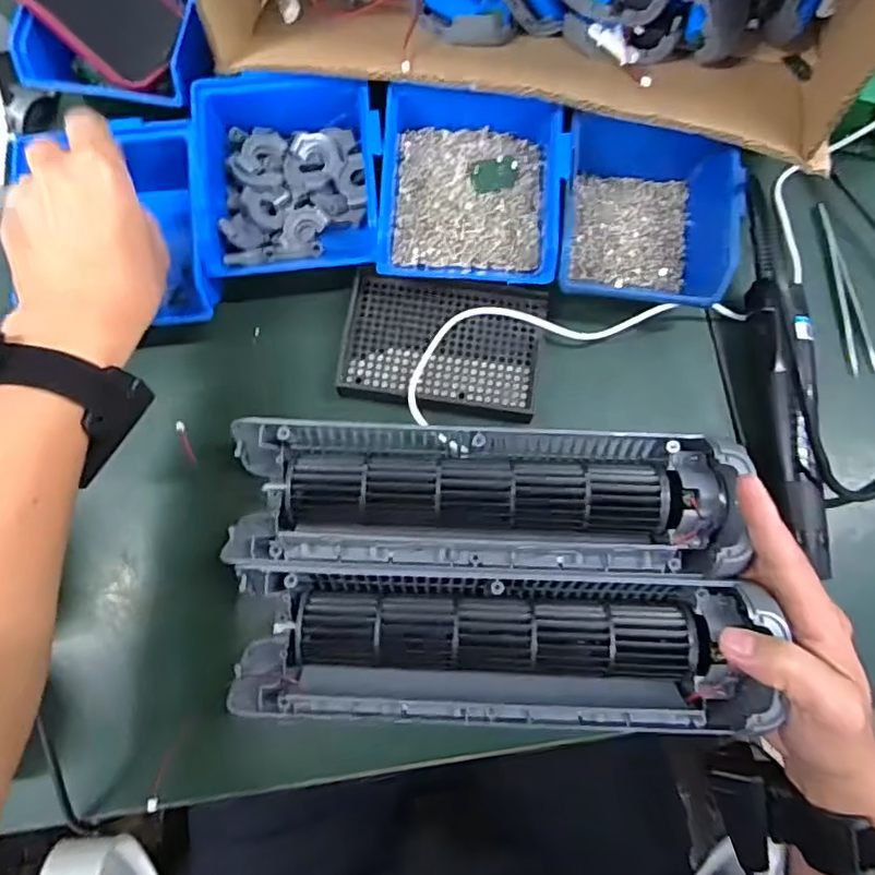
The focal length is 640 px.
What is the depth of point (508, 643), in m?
0.348
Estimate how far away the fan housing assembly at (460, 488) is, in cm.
39.7
